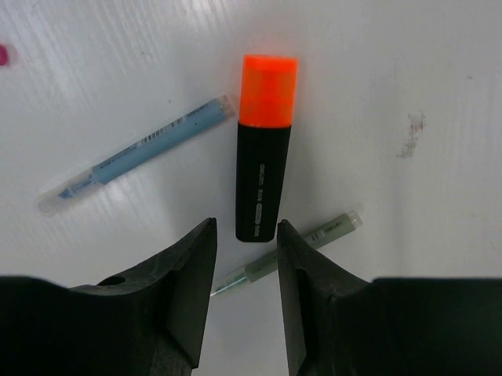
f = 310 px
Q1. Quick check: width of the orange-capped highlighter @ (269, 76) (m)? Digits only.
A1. 0.026

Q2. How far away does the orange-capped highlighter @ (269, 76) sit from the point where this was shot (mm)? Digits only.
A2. 143

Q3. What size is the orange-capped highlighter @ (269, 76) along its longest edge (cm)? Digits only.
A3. 10.4

